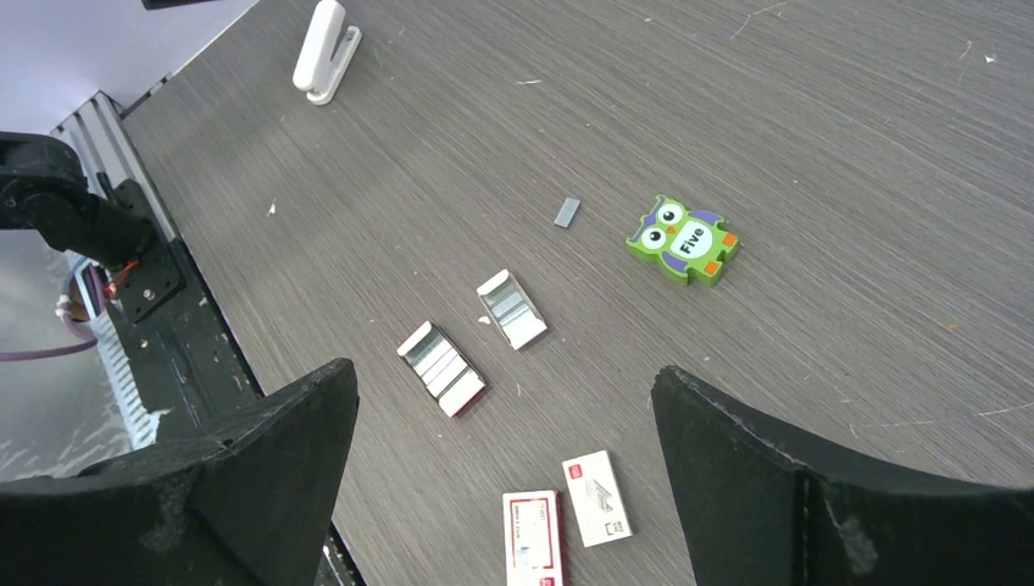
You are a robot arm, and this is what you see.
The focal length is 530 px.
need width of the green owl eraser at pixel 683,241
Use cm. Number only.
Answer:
7
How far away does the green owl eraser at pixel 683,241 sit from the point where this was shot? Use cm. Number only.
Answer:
38
